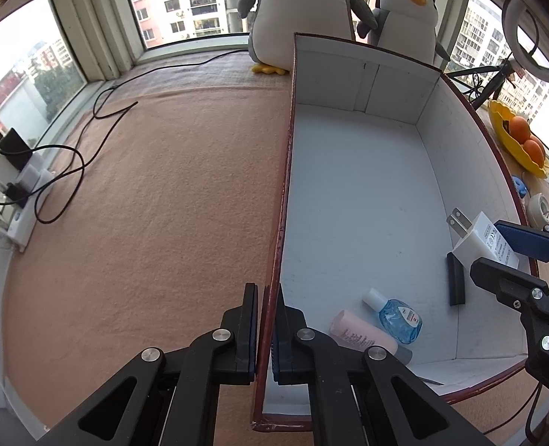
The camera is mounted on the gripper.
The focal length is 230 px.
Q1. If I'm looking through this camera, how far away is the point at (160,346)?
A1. Around 15.1 cm.

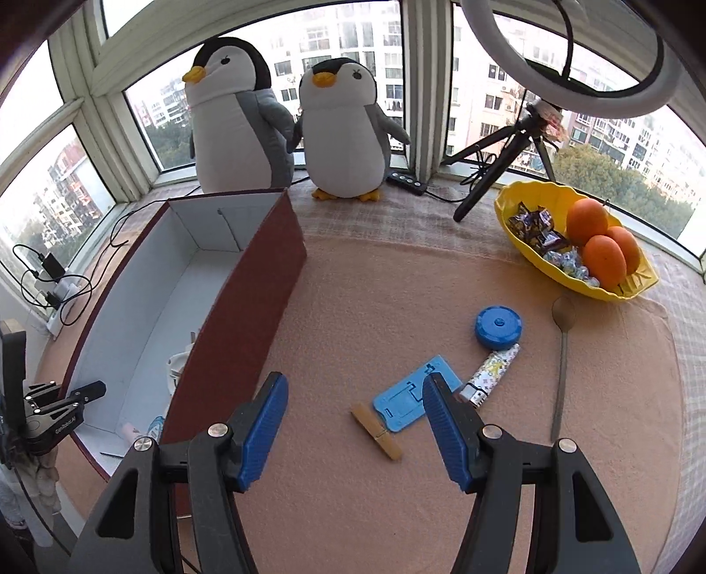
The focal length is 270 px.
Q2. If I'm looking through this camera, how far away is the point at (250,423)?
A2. Around 7.8 cm.

